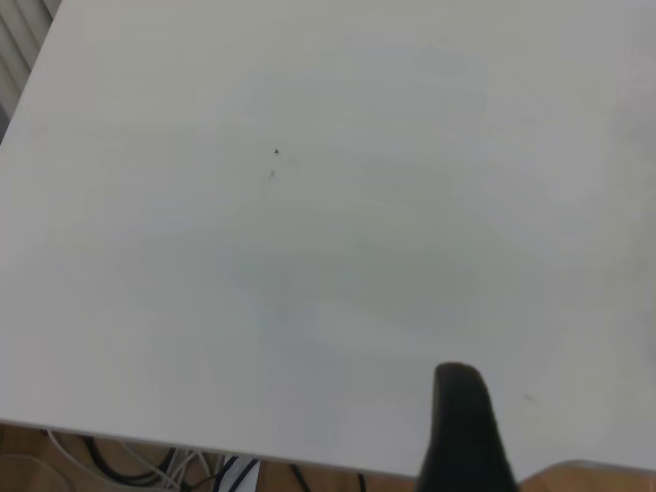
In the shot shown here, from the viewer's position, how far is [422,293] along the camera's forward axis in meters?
0.501

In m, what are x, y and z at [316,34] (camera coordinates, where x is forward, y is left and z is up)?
(0.612, 0.010, 0.184)

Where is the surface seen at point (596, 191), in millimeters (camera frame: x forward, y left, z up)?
(536, -206, 42)

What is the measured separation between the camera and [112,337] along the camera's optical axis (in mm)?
492

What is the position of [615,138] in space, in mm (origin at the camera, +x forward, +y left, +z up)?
(557, -230, 86)

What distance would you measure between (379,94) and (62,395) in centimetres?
33.3

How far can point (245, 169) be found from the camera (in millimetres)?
552

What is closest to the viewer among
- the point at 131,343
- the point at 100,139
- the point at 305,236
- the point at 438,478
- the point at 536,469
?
the point at 438,478

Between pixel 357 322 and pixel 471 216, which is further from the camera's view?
pixel 471 216

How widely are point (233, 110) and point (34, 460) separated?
96.8 centimetres

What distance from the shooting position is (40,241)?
52.7cm

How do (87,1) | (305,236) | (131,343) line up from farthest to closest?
(87,1)
(305,236)
(131,343)

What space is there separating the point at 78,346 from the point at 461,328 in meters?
0.266

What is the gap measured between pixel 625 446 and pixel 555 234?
0.516ft

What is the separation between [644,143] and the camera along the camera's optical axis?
55.5 cm

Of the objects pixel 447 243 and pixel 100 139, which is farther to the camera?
pixel 100 139

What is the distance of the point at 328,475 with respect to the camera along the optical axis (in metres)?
1.235

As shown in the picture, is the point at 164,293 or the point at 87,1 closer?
the point at 164,293

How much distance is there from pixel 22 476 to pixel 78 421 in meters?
0.926

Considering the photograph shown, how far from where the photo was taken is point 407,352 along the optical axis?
482mm

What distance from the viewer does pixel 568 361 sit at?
0.476 meters

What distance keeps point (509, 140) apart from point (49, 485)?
3.502 ft

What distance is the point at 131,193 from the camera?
1.784 ft
